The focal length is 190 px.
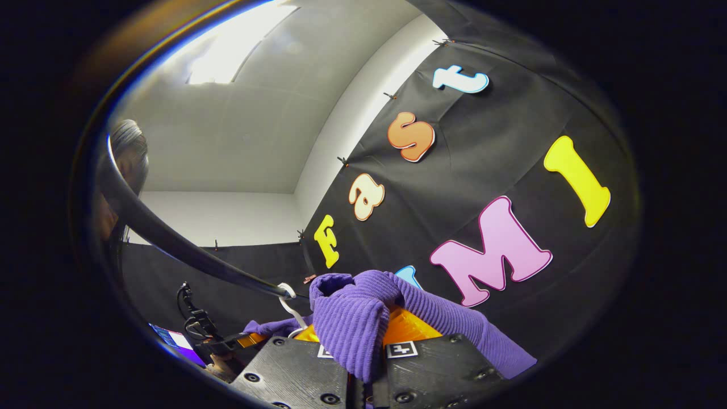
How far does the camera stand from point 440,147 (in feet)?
1.93

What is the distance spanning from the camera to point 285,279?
1093 mm

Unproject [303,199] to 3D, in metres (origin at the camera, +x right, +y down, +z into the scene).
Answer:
(-0.744, -0.127, 2.118)

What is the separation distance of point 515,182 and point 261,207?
2.38 meters

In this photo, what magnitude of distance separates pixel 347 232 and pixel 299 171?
63.83 inches

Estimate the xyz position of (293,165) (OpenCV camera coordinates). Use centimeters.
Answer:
(-88.7, -61.3, 209.6)

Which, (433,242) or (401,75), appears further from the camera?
(401,75)

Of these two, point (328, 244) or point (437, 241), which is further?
point (328, 244)

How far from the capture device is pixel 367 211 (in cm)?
84.3

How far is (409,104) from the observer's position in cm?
70.4

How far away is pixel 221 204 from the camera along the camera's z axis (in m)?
1.76

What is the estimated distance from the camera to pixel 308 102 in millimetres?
1506

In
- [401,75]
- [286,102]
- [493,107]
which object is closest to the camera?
[493,107]

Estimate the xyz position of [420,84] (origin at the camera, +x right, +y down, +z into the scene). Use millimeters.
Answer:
(271, -684, 654)

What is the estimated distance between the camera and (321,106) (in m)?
1.62

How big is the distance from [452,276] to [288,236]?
1.82 meters

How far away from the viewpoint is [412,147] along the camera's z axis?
0.68 m

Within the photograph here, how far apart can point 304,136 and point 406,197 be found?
1681 mm

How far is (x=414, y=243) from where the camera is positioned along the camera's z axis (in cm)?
64.1

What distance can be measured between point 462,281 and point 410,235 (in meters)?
0.27

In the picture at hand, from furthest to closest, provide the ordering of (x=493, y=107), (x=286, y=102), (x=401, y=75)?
(x=286, y=102), (x=401, y=75), (x=493, y=107)

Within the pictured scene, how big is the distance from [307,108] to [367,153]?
1.26 meters
